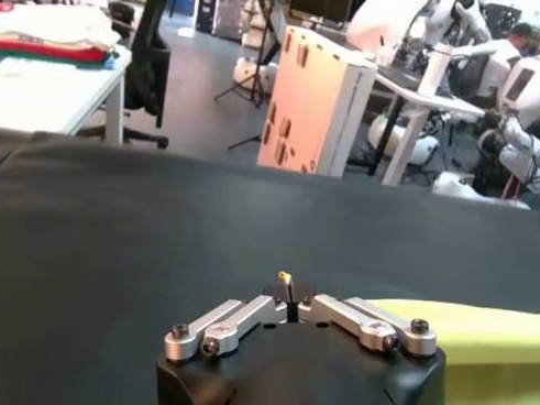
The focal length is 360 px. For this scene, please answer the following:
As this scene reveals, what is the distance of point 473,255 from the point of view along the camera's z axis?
0.504 m

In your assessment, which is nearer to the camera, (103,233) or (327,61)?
(103,233)

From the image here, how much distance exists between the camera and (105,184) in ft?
1.447

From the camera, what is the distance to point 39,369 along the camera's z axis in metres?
0.248

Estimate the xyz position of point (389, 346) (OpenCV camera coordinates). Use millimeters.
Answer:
(53, 63, 157)

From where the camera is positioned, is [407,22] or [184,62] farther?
[184,62]

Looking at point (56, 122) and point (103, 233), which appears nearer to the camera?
point (103, 233)

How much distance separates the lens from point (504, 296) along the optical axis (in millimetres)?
443

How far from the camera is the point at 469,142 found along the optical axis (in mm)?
3986

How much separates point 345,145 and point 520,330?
1049 millimetres

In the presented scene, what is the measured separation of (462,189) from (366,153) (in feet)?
3.048

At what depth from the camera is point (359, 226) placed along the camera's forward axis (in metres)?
0.498

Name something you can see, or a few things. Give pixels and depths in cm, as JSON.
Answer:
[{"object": "shirt", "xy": [516, 329], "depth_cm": 26.2}]

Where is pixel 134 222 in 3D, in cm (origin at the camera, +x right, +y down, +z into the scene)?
(-14.8, 2.2, 39.7)

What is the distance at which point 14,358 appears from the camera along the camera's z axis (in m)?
0.250

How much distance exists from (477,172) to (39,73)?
91.14 inches

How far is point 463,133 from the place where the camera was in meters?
4.156

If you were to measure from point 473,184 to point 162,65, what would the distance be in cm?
192.5
